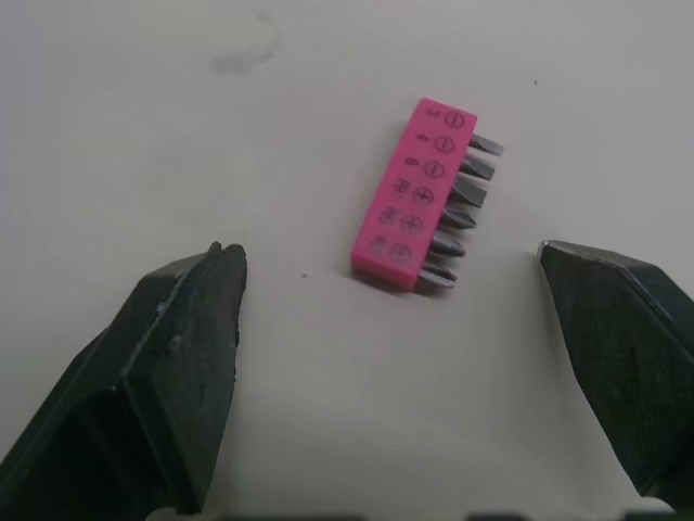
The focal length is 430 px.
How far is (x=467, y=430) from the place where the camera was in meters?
0.086

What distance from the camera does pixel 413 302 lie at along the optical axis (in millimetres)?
96

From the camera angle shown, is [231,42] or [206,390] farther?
[231,42]

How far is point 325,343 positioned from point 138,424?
0.043 metres

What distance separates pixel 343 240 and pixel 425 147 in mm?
29

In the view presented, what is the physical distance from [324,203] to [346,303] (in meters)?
0.026

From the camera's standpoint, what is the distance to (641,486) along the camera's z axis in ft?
0.213

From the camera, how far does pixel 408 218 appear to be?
3.69 inches

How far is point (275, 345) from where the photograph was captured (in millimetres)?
92

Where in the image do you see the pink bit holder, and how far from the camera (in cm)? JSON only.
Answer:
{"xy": [419, 195], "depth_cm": 9.6}

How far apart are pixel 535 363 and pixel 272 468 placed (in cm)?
5.9

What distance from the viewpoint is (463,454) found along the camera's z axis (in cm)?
8.3

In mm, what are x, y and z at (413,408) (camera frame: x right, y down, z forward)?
(14, 30, 87)

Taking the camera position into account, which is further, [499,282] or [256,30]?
[256,30]

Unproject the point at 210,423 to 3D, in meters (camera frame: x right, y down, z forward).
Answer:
(-0.023, 0.027, 0.070)

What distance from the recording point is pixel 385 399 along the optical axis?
88 mm

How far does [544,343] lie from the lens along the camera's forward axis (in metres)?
0.094
